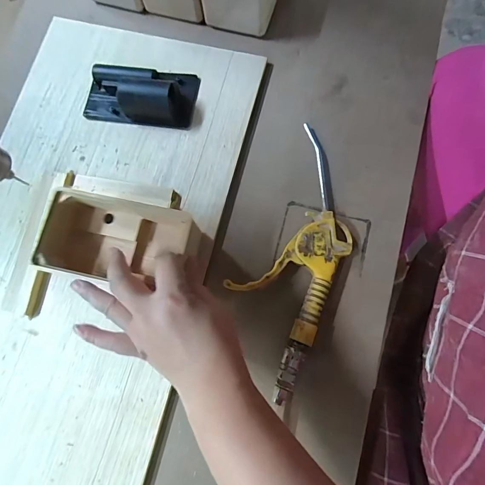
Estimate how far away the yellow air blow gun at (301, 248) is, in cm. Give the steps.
Opposite edges: (307, 124), (278, 405)
Physical size ≈ 27.1 cm
Size in the image = sqrt((307 - 278)^2 + (405 - 124)^2) = 282 px
Focal length ≈ 330 px
Distance = focal length * physical size / size in the image = 330 * 27.1 / 282 = 31.7 cm
